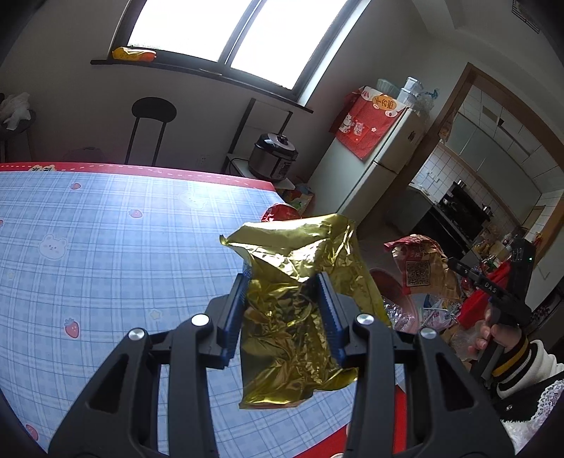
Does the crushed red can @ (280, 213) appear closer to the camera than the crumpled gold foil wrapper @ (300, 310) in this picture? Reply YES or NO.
NO
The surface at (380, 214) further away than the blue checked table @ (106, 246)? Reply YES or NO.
YES
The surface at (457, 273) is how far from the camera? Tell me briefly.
The surface at (457, 273) sits 25.5 cm from the camera.
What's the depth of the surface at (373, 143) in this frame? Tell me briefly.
Looking through the camera, the surface at (373, 143) is about 143.0 cm away.
